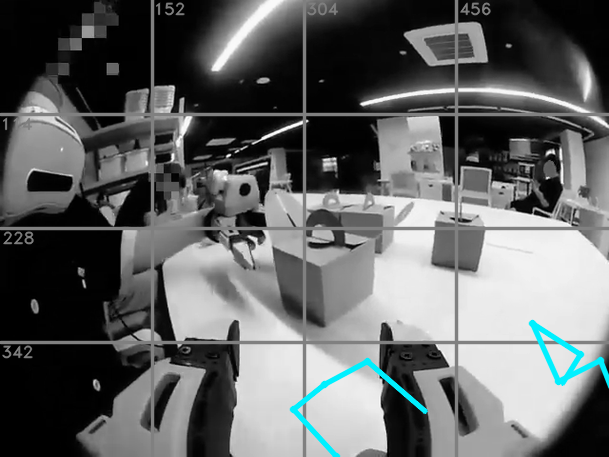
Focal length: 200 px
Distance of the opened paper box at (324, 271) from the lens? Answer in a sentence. The camera is 20 centimeters from the opened paper box at (324, 271).
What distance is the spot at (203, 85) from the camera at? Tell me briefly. Approximately 232 centimeters.
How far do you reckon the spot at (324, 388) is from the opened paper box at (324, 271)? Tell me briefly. My estimate is 11 centimeters.
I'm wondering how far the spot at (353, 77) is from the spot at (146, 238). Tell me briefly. Just about 367 centimeters.
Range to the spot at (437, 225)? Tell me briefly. Roughly 30 centimeters from the viewpoint.
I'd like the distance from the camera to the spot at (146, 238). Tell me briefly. Close to 30 centimeters.
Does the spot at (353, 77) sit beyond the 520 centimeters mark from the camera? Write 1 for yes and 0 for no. 0
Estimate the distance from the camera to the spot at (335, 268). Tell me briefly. It's roughly 21 centimeters from the lens.
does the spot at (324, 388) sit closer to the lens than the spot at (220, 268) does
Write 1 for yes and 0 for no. 1
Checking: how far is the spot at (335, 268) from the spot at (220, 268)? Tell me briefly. roughly 29 centimeters
